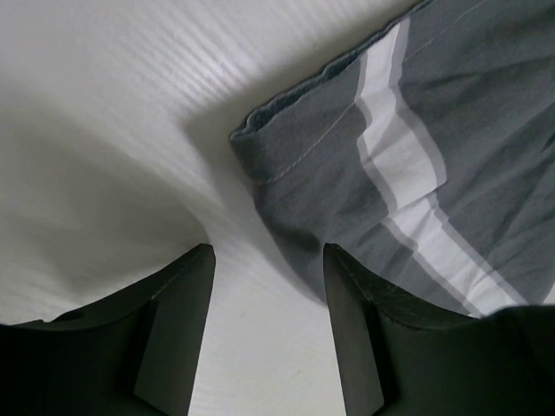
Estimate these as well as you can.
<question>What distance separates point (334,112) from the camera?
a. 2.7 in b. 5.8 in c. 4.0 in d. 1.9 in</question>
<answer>b</answer>
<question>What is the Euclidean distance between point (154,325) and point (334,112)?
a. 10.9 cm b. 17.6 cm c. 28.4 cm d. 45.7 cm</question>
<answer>a</answer>
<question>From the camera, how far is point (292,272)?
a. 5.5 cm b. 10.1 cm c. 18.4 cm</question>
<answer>c</answer>
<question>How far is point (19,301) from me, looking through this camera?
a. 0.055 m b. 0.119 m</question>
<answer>b</answer>
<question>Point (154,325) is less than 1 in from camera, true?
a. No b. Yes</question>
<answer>a</answer>
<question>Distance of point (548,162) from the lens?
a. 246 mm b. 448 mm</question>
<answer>a</answer>
